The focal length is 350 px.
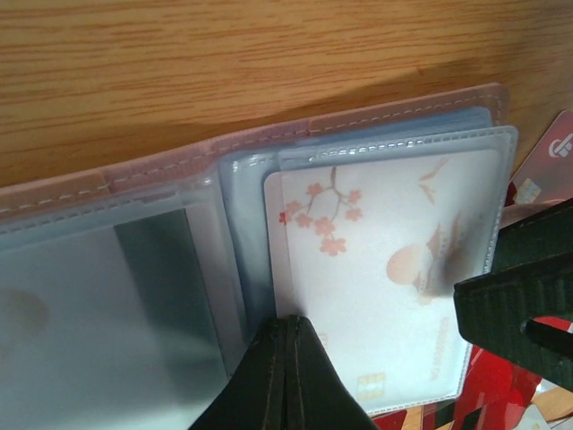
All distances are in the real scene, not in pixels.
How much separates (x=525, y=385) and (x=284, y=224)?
0.600 ft

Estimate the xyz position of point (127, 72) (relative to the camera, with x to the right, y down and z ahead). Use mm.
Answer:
(-28, -25, 63)

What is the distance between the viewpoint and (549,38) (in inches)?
3.66

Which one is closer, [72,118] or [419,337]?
[72,118]

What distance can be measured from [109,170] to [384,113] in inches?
2.43

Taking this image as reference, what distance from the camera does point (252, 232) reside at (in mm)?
78

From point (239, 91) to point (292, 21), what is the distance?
0.056 feet

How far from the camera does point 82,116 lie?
63mm

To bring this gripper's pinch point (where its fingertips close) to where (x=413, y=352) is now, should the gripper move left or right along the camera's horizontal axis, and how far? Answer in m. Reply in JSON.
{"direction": "right", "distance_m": 0.038}

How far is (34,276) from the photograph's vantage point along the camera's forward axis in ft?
0.20

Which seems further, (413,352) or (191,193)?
(413,352)

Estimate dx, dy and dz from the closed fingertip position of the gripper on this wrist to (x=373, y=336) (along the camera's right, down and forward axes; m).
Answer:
(0.025, 0.001, 0.003)

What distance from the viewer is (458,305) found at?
0.09 m

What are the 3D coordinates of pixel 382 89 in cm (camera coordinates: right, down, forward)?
(2.3, -2.9, 8.2)

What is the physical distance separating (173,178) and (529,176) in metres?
0.11

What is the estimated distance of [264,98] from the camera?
0.241ft

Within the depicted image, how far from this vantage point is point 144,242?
0.07m

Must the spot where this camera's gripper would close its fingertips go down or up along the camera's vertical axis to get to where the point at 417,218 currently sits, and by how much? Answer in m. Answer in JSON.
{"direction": "up", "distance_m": 0.032}

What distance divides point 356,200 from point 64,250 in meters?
0.06

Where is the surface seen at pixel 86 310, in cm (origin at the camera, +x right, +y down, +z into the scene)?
(-3.8, 1.9, 6.7)

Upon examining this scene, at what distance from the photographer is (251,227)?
7.7 centimetres

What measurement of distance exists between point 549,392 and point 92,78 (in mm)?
262

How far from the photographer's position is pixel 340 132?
0.08 metres

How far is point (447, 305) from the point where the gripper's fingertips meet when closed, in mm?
46
